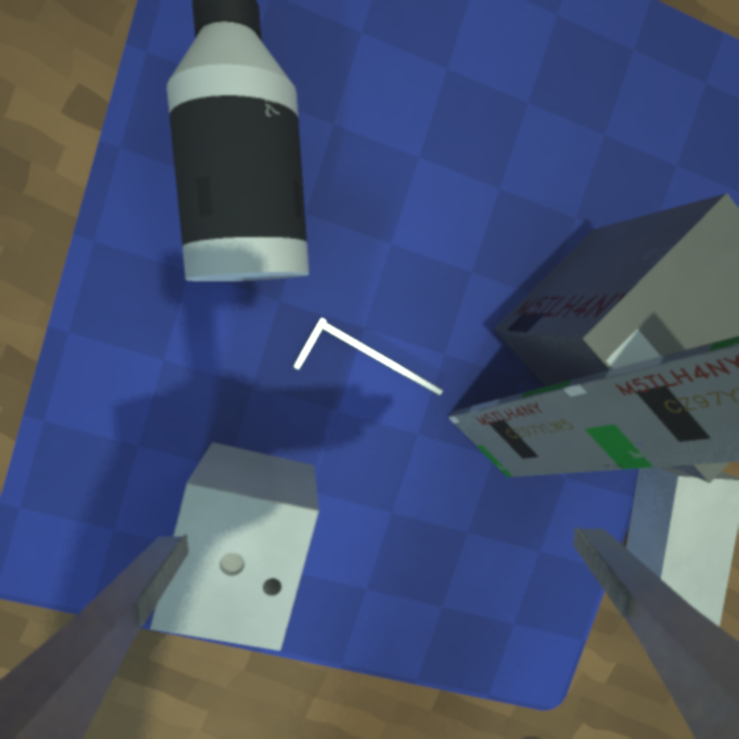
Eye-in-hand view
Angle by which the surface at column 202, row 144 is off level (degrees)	25
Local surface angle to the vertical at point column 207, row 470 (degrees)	0
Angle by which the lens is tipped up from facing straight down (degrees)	10
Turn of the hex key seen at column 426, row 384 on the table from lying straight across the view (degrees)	30
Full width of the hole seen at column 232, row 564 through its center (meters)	0.011
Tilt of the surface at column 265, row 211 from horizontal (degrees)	24
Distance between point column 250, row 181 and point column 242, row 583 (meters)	0.176
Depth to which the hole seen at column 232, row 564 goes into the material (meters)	0.004
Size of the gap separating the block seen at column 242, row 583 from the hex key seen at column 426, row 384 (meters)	0.052
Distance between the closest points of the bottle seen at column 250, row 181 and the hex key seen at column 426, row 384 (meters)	0.026
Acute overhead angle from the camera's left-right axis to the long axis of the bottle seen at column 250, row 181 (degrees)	87
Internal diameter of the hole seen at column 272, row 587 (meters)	0.009
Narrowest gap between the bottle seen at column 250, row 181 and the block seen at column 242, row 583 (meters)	0.088
